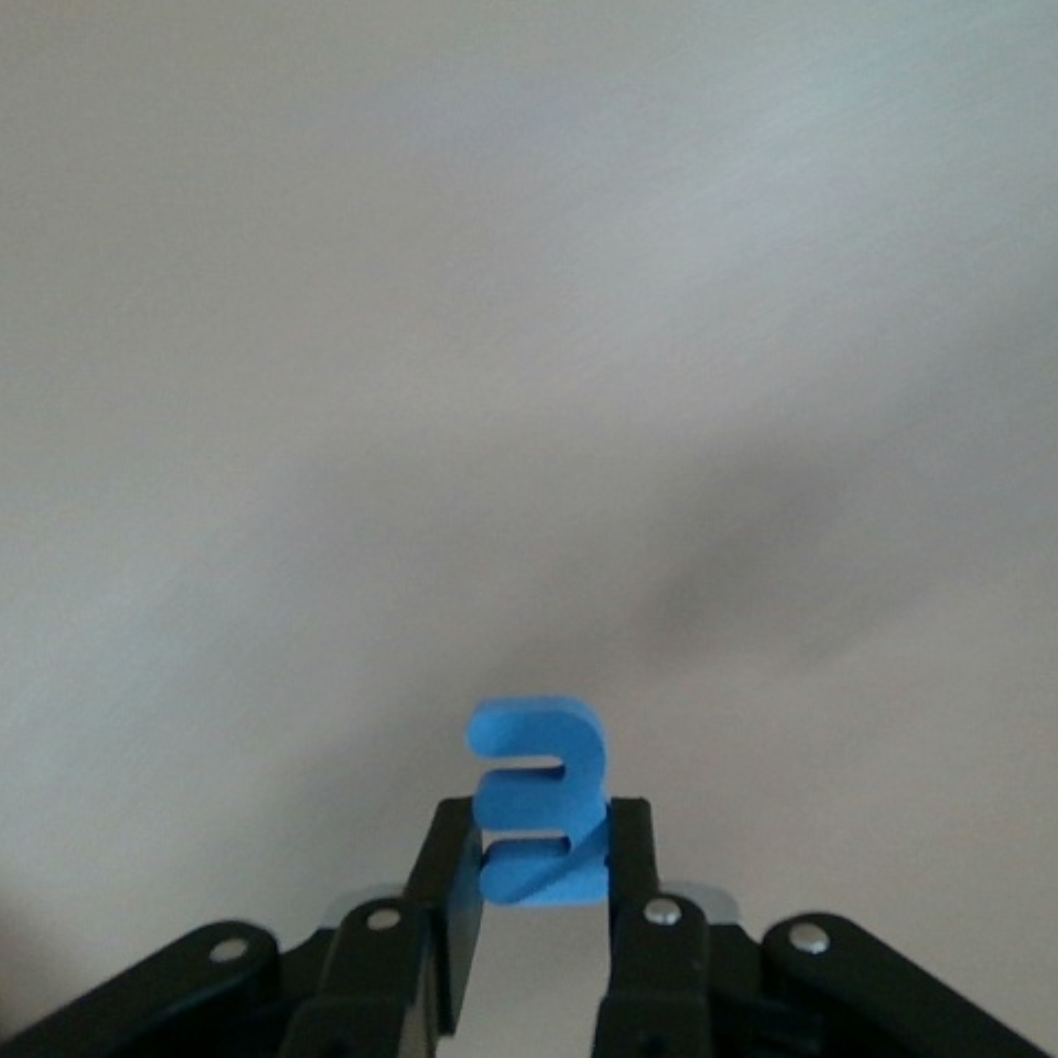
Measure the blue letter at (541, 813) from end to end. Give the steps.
Actual span: about 3.6 cm
Edges: (534, 698), (547, 904)
Span in the image = sqrt((547 - 534)^2 + (904 - 698)^2) = 206 px
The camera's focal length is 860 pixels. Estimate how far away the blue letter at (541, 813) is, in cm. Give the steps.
Distance = focal length * actual span / span in the image = 860 * 3.6 / 206 = 15.0 cm
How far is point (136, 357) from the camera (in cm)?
20.5
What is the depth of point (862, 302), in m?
0.199
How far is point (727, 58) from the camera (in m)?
0.190
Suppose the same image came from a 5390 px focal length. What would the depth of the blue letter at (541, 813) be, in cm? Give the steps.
Distance = focal length * actual span / span in the image = 5390 * 3.6 / 206 = 94.2 cm
